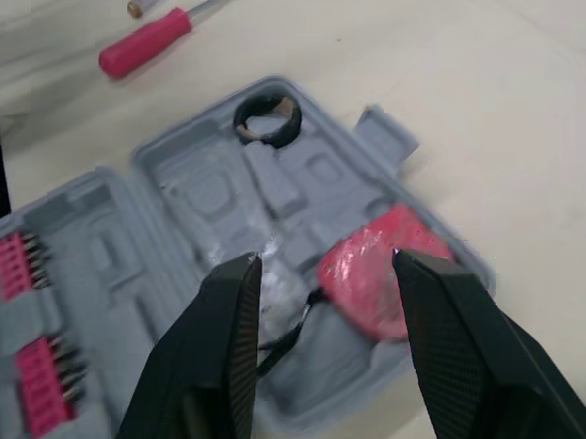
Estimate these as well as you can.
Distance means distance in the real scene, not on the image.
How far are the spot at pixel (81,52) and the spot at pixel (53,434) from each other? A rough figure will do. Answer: ~34 centimetres
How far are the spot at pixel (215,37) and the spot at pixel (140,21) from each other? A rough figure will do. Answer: ~9 centimetres
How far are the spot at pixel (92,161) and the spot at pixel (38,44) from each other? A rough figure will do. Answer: ~21 centimetres
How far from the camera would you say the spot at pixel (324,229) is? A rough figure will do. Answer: 21 centimetres or so.
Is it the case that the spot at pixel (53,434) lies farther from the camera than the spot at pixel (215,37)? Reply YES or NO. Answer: NO
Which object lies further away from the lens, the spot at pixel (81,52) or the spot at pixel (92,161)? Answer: It's the spot at pixel (81,52).
